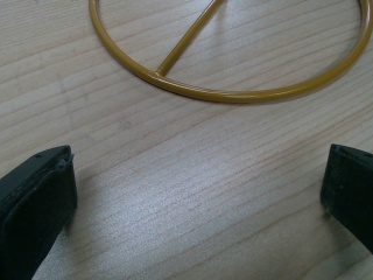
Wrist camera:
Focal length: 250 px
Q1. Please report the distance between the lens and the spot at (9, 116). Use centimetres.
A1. 12.2 centimetres

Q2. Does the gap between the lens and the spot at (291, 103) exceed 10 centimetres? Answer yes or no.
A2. yes

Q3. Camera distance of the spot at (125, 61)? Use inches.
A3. 5.2 inches

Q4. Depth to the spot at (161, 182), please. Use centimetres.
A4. 11.1 centimetres

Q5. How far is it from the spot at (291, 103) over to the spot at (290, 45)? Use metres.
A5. 0.037 metres

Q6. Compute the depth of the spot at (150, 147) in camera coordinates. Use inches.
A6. 4.6 inches

